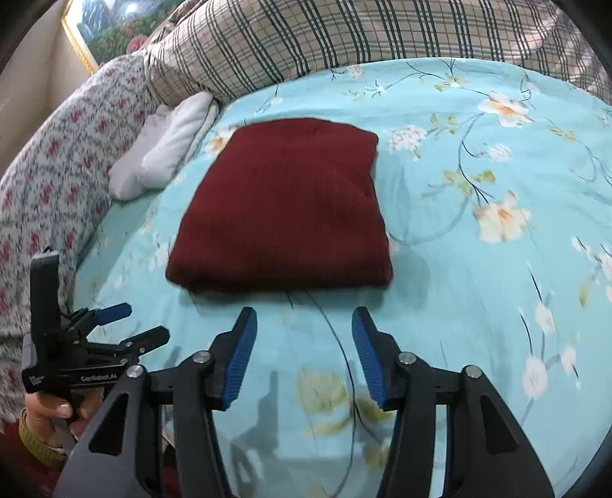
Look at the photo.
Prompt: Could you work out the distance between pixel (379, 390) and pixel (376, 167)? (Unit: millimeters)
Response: 265 mm

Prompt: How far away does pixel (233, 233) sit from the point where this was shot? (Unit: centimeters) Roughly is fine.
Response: 19 cm

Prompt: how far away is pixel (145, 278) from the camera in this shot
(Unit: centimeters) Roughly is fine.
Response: 31 cm

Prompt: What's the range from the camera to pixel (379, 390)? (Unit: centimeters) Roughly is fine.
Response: 7 cm

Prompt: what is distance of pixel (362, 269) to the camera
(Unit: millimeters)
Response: 159 mm

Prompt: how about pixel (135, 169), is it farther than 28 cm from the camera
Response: yes

